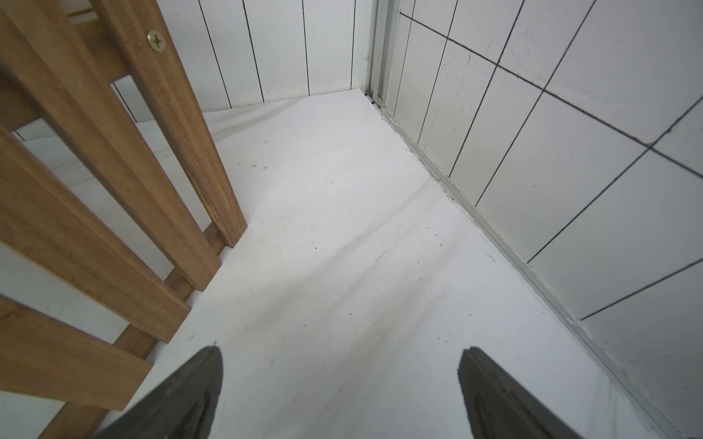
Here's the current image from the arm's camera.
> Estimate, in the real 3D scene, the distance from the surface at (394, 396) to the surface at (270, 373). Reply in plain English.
3 inches
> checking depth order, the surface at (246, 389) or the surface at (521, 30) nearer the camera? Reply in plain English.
The surface at (246, 389) is nearer the lens.
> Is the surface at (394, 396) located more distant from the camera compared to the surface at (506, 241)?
no
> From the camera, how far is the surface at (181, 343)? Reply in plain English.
Around 6 inches.
